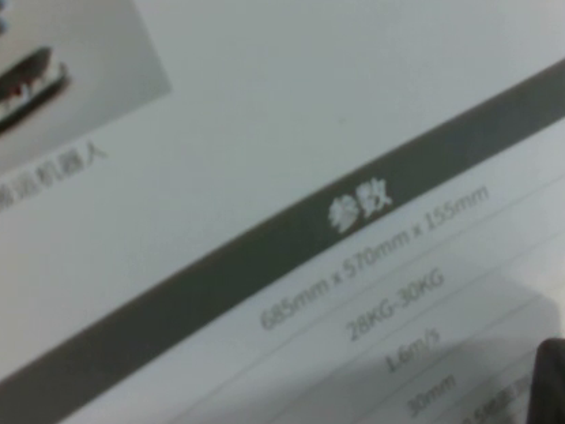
Q1. Can you tell if point (x=70, y=288) is closer to the camera than point (x=547, y=48)? Write 1 for yes and 0 for no.
A1. 1

Q2. Tell me how far into the scene point (x=49, y=408) sits, measured from the camera. Measure in m. Number only.
A2. 0.087

Q3. I want to know how far point (x=513, y=194) is from point (x=547, y=48). Measure in m. Number only.
A3. 0.022

